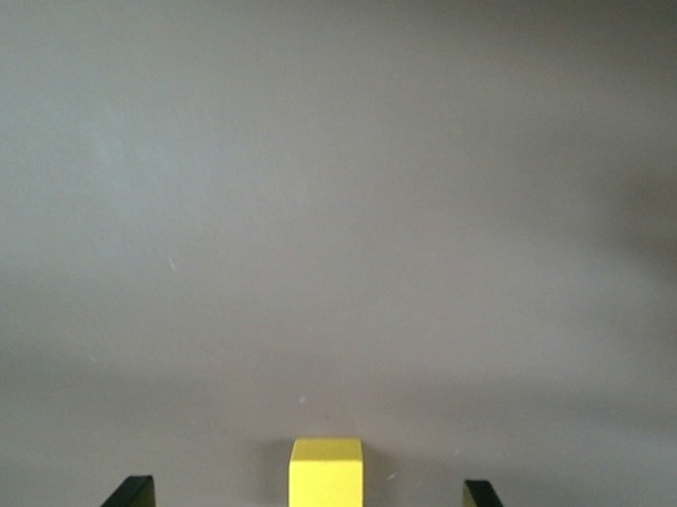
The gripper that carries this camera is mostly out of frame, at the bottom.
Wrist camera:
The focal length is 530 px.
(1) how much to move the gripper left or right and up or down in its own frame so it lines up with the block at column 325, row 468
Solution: In the gripper frame, pointing the fingers straight at the block at column 325, row 468 calls for a shift of 0.3 cm to the left and 7.2 cm down.
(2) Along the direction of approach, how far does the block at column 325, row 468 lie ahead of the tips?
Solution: Moving straight along its axis, the tool tip reaches the level of the block at column 325, row 468 after 17.7 cm.
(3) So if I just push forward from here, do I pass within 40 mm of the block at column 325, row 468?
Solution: No
